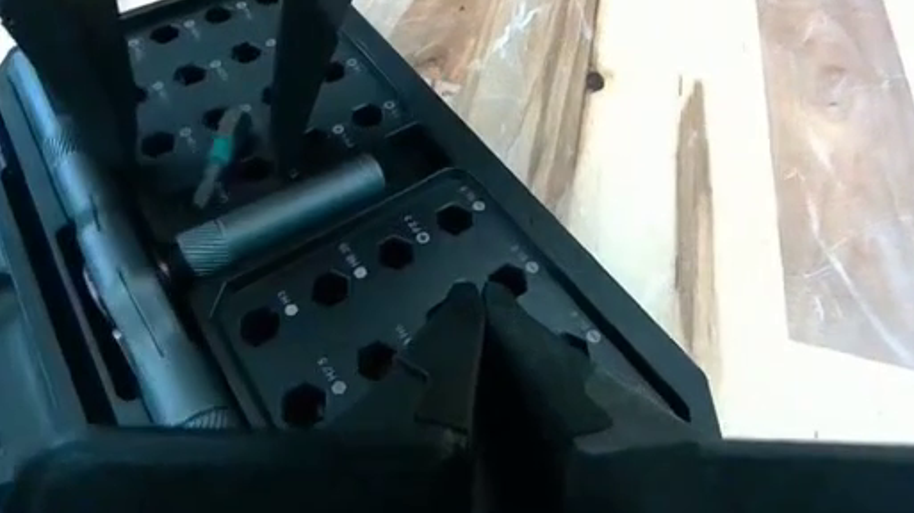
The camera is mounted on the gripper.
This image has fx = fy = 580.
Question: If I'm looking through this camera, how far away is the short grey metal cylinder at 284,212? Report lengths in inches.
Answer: 4.6 in

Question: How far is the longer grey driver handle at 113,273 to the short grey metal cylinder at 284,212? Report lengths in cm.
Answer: 3.4 cm

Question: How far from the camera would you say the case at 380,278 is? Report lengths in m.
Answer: 0.114 m

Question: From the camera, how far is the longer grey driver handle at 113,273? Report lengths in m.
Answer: 0.109 m

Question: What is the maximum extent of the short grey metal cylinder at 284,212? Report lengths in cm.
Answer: 4.4 cm

